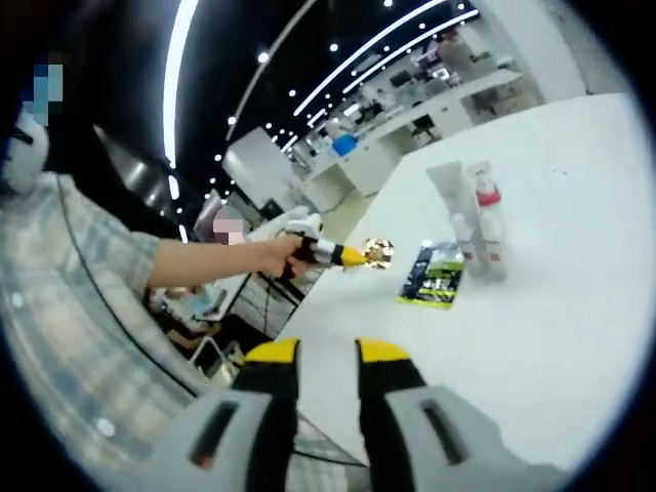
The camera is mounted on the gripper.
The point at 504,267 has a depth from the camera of 236 millimeters.
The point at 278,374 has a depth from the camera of 76 millimeters.
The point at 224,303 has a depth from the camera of 528 millimeters.
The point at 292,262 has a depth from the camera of 430 millimeters.
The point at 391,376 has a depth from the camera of 70 millimeters.
